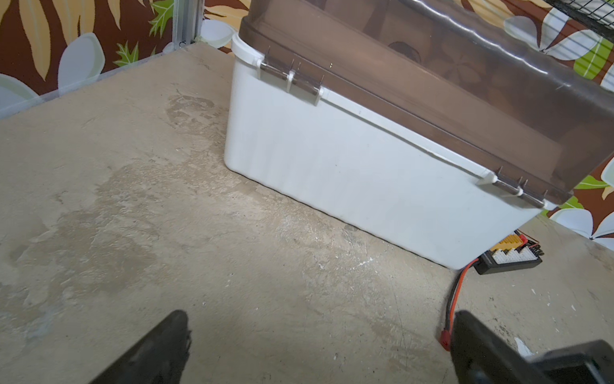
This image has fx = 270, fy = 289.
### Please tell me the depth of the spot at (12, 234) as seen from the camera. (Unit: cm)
19.7

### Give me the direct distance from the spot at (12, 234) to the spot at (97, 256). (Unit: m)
0.054

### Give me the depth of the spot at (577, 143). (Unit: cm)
20.0

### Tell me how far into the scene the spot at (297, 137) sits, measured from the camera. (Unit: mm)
250

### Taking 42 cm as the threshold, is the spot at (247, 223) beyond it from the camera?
Nope.

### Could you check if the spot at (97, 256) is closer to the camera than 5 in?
Nope.

